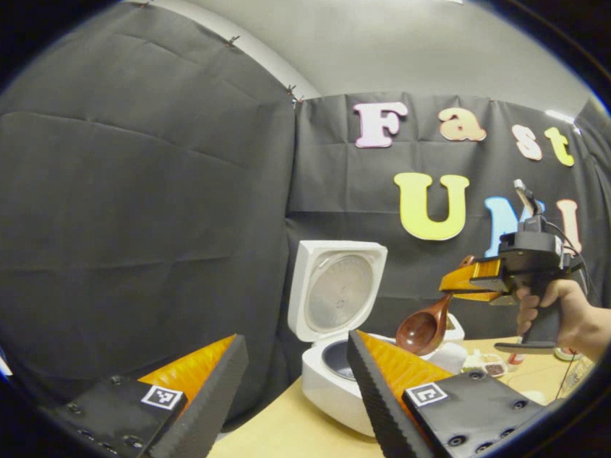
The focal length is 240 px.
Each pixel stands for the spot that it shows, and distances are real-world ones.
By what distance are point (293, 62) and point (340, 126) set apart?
218.4 cm

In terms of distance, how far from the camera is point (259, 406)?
84.7cm

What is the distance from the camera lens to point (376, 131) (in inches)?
42.94

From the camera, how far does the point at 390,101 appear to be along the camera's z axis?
1087 mm

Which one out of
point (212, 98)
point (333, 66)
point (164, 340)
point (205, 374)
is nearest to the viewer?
point (205, 374)

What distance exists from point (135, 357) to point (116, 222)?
461mm

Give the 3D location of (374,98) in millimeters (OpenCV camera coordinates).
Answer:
(420, -890, 1135)

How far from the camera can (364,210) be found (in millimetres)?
1026

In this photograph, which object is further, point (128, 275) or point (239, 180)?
point (239, 180)

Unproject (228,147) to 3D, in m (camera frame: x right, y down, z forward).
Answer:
(-0.300, -0.373, 0.827)

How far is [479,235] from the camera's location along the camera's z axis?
80.6cm

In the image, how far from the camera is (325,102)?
1244mm

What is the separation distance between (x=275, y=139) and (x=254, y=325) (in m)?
1.037

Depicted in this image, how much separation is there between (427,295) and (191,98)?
4.236ft

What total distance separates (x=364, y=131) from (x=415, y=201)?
51.4cm

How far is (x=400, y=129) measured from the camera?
1.038m

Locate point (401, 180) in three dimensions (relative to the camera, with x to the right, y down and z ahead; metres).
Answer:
(0.443, -0.253, 0.978)

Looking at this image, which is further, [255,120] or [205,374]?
[255,120]

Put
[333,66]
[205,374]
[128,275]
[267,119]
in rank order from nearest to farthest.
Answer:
[205,374] < [128,275] < [267,119] < [333,66]

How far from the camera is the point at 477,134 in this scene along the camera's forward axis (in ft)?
2.791

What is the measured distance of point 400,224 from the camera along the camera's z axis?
0.953m

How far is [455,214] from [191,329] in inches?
45.81

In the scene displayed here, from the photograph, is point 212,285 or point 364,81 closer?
point 212,285
